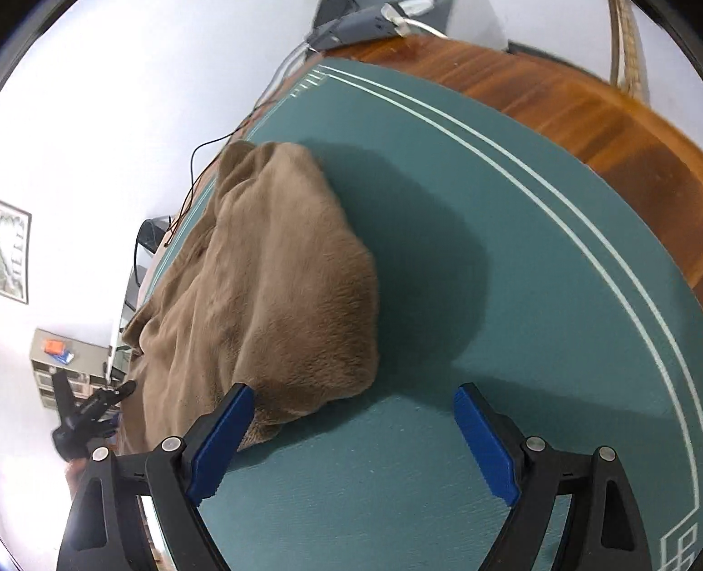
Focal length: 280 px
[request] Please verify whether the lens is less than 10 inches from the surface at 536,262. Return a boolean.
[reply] True
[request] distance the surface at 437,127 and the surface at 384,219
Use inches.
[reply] 3.4 inches
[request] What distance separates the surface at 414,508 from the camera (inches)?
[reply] 3.9 inches
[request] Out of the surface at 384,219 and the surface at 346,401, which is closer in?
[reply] The surface at 346,401
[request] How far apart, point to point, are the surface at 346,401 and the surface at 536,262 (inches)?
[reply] 4.8 inches
